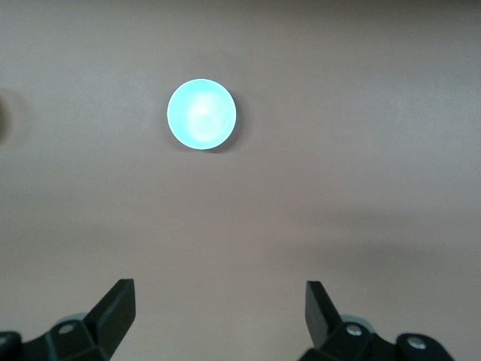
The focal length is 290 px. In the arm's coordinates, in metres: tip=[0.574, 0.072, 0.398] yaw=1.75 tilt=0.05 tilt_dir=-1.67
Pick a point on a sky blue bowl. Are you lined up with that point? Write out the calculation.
Sky blue bowl: pixel (201, 109)
Spot straight below the gripper: (243, 191)
Gap right in the picture ≈ -0.078 m
Gap up in the picture ≈ 0.154 m
Picture right, in the arm's axes = (cos(yaw), sin(yaw)) = (cos(1.75), sin(1.75)) = (-0.178, 0.984)
Picture up, in the arm's axes = (-sin(yaw), cos(yaw)) = (-0.984, -0.178)
Move = gap right × picture right + gap up × picture up = -0.078 × (-0.178, 0.984) + 0.154 × (-0.984, -0.178) = (-0.138, -0.104) m
Goal = tip + move = (0.574, 0.072) + (-0.138, -0.104) = (0.436, -0.032) m
Length of the move = √((-0.138)² + (-0.104)²) = 0.173 m
Lined up (within 0.02 m)? 0.173 ≥ 0.02, so no
